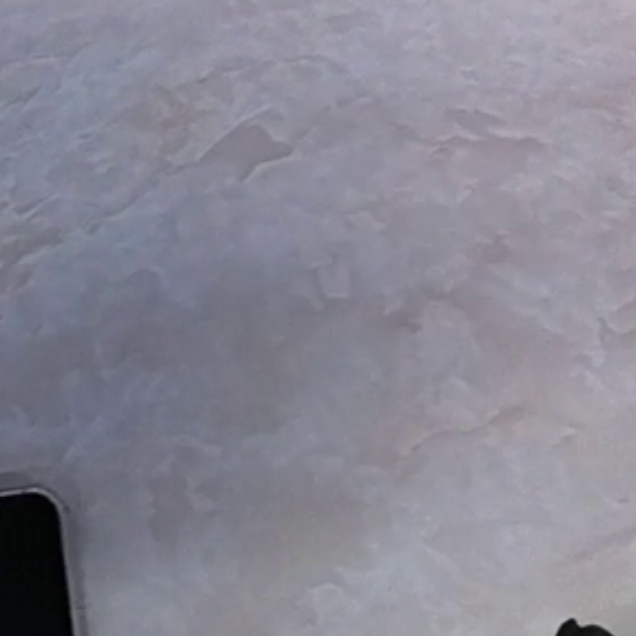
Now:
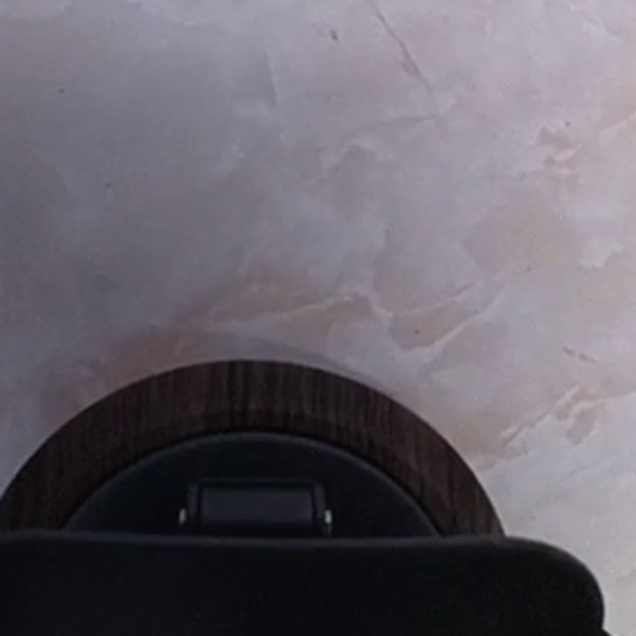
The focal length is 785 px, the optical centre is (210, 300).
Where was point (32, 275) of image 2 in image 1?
out of view
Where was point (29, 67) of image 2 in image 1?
out of view
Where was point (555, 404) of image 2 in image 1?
[81, 223]
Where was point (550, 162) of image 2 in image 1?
[82, 144]
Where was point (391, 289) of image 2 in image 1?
[15, 197]
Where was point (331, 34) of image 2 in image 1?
[0, 123]
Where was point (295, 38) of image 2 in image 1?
out of view
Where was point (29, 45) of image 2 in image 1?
out of view
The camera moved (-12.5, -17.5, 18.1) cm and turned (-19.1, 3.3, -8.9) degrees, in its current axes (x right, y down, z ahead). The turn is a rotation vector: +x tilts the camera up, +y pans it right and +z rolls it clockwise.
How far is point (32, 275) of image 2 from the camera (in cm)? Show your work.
In image 1: out of view, so can't triangulate
Estimated depth ≈ 13.4 cm
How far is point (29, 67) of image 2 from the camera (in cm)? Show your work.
In image 1: out of view, so can't triangulate
Estimated depth ≈ 14.0 cm
